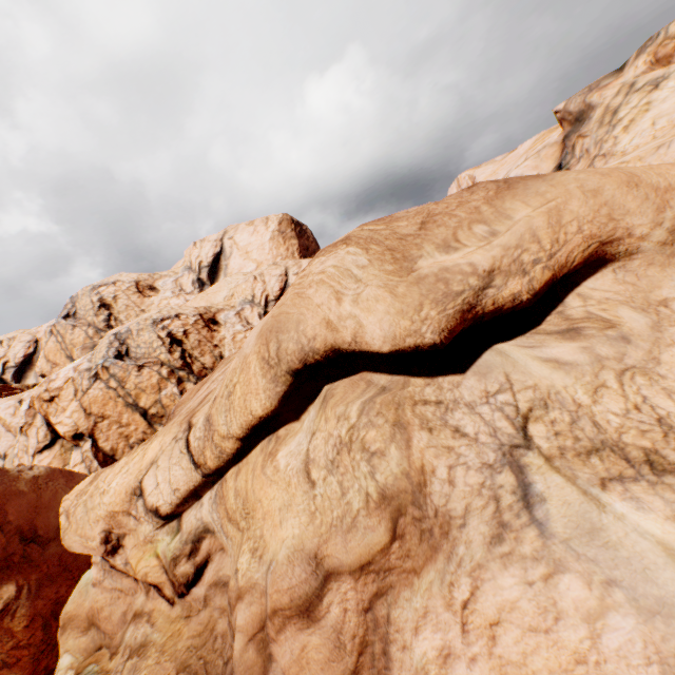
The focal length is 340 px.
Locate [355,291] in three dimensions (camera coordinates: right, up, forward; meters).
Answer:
(0.41, 1.02, 7.48)

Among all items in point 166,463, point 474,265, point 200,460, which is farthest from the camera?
point 166,463

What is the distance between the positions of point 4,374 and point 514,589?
108059mm

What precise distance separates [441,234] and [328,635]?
8.68m

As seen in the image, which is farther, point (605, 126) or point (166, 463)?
point (605, 126)

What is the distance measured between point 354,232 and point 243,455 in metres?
6.56

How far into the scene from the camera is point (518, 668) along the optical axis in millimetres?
4297

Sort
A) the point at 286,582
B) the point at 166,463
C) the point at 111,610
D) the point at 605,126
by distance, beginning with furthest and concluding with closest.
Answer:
1. the point at 605,126
2. the point at 111,610
3. the point at 166,463
4. the point at 286,582

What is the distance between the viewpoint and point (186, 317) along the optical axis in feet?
134

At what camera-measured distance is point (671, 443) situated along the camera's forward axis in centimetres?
480

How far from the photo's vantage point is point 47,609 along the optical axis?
14.8m

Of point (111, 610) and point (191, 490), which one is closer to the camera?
point (191, 490)

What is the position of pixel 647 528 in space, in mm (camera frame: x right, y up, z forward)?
(3762, -2326, 4102)

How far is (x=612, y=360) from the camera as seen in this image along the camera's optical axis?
233 inches

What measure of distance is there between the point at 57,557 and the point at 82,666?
298 inches

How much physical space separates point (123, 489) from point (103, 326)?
3044 inches

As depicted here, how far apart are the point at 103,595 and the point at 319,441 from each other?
33.7 feet

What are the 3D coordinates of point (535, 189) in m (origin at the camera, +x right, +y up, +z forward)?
(4.21, 3.15, 7.18)

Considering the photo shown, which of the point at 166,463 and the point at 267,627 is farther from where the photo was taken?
the point at 166,463

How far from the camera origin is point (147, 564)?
405 inches

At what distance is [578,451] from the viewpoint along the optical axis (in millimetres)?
5441

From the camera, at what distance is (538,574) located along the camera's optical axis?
4.34 metres

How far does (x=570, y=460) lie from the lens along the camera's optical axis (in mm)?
5402
